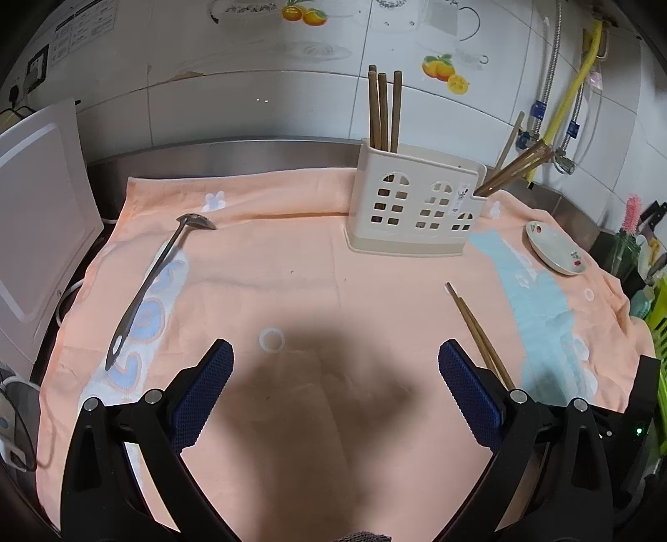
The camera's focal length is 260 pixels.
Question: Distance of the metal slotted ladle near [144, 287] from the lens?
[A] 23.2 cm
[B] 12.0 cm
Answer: A

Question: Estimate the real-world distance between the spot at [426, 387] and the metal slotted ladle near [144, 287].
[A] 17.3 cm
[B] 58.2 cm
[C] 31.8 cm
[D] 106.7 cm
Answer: C

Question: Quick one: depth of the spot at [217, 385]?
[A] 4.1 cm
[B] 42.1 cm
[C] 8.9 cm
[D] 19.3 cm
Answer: C

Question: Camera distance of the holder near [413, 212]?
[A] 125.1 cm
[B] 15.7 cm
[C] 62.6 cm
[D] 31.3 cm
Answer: D

